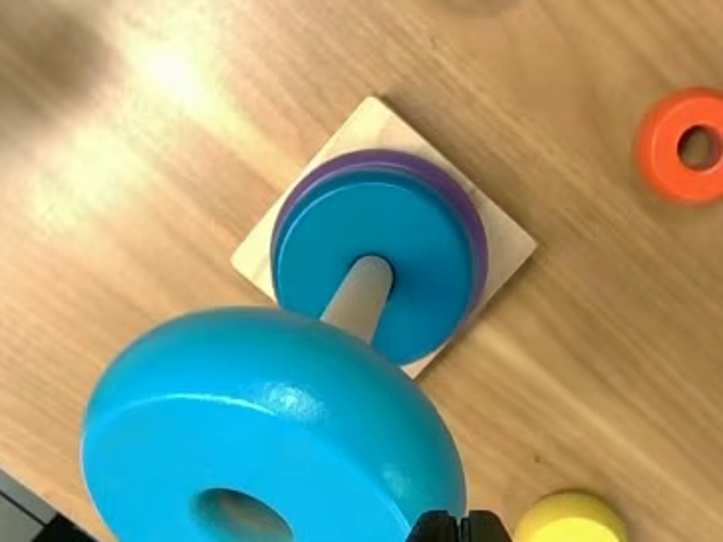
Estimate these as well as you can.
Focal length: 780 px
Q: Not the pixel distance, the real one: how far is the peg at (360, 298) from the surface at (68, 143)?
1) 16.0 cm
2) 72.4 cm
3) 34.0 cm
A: 1)
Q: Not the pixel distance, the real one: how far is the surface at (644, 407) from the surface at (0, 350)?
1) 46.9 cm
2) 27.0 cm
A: 2)
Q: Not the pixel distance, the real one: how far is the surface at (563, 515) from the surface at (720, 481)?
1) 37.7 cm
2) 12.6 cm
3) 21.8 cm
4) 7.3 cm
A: 4)
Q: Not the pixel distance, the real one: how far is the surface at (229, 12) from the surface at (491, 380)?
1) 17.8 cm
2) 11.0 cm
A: 1)
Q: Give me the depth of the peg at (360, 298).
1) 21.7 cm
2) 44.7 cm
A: 1)
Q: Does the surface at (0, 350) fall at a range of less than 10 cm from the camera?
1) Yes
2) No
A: 2)
